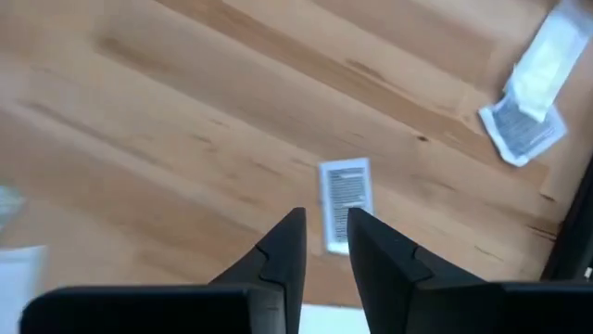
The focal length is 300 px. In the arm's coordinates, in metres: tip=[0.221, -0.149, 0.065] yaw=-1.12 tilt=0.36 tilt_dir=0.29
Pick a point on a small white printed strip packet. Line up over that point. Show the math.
Small white printed strip packet: pixel (346, 197)
Where the gripper would land: (310, 194)
Gap right in the picture ~ 0.024 m
Gap up in the picture ~ -0.003 m
Picture right, in the arm's axes = (cos(yaw), sin(yaw)) = (cos(-1.12), sin(-1.12)) = (0.436, -0.900)
Picture up, in the arm's axes = (-sin(yaw), cos(yaw)) = (0.900, 0.436)
Move = gap right * picture right + gap up * picture up = 0.024 * (0.436, -0.900) + (-0.003) * (0.900, 0.436) = (0.008, -0.023) m
Goal = tip + move = (0.221, -0.149) + (0.008, -0.023) = (0.229, -0.172) m
Distance to move = sqrt(0.008**2 + (-0.023)**2) = 0.024 m
Lined up already (within 0.02 m)? 0.024 >= 0.02, so no
